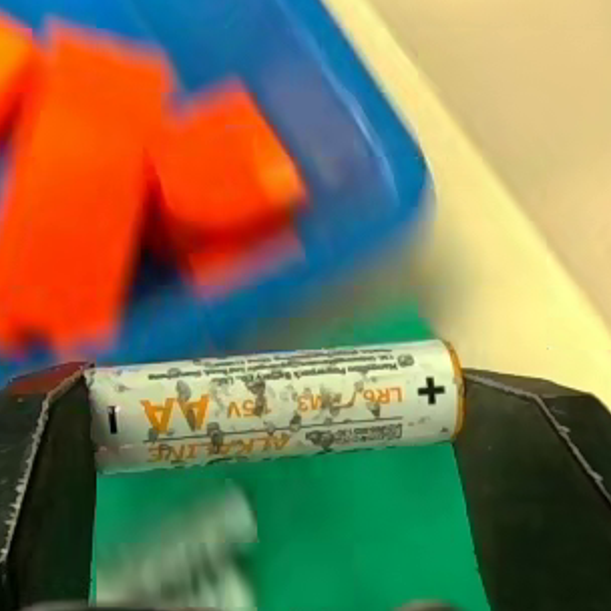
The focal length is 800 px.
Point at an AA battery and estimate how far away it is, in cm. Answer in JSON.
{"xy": [276, 411], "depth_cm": 9.7}
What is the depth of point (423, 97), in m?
0.219
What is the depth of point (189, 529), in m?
0.161
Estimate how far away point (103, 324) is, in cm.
16.8
